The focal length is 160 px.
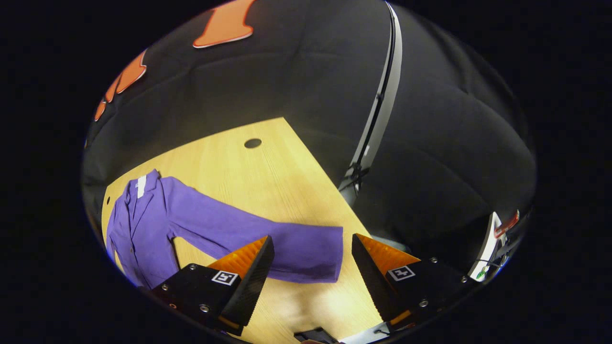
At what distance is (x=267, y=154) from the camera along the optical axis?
40.6 cm

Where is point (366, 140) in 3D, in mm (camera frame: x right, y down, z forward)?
(290, -198, 692)

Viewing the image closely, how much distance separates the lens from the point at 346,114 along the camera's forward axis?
548 mm

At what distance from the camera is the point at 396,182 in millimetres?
681

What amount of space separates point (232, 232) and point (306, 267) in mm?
144

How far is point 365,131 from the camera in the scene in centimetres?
64.2

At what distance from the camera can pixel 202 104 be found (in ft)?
1.137

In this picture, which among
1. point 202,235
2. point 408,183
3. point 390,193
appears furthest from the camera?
point 390,193

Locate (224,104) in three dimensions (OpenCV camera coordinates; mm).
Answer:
(-262, -262, 395)

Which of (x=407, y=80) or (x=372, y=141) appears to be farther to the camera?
(x=372, y=141)

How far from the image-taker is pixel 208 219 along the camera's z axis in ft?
0.826

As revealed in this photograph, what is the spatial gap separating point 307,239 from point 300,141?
320 mm

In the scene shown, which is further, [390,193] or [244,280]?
[390,193]

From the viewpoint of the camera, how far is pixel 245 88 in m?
0.374

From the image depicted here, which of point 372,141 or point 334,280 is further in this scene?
point 372,141

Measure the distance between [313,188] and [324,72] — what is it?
0.417 metres

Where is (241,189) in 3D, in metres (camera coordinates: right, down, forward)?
(-0.141, 0.033, 0.315)

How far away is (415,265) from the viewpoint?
0.199ft

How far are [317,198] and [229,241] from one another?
0.192 meters

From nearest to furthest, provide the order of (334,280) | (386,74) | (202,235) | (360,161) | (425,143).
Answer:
(334,280) → (202,235) → (386,74) → (425,143) → (360,161)

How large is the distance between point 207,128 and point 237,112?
133mm

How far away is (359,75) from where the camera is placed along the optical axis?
1.310ft

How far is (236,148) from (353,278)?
463mm
